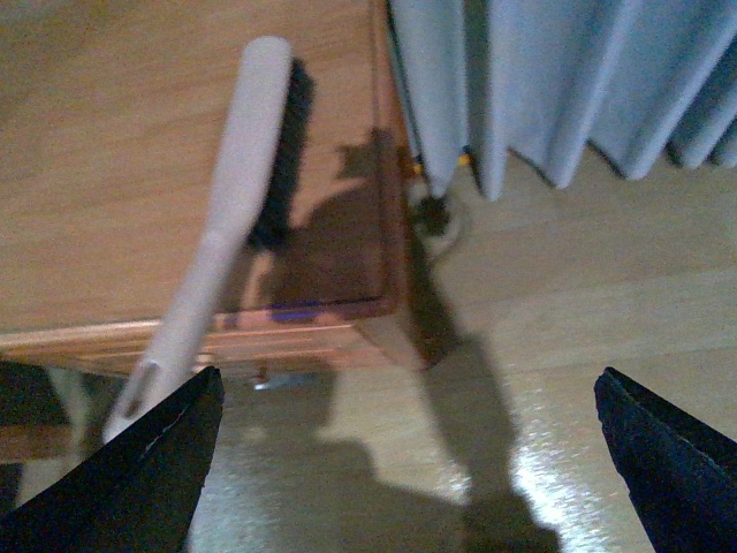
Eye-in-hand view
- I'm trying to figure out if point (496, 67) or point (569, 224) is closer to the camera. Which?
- point (496, 67)
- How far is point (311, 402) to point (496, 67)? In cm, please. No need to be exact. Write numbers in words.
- sixty-one centimetres
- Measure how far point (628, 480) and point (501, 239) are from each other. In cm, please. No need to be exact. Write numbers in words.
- seventy-nine centimetres
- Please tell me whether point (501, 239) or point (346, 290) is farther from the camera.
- point (501, 239)
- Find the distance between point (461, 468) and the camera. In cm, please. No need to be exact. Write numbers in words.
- seventy-three centimetres
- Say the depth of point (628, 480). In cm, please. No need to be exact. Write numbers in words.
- nine centimetres
